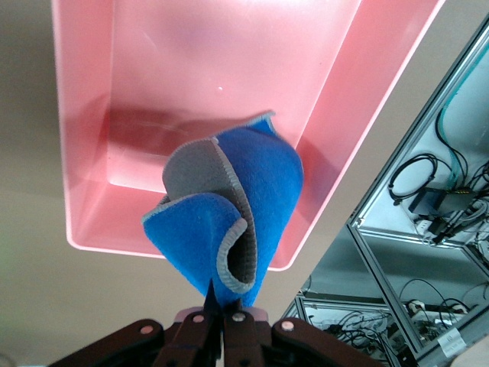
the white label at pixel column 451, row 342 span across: 6.6 centimeters
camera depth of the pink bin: 30.0 centimeters
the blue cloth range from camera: 17.5 centimeters
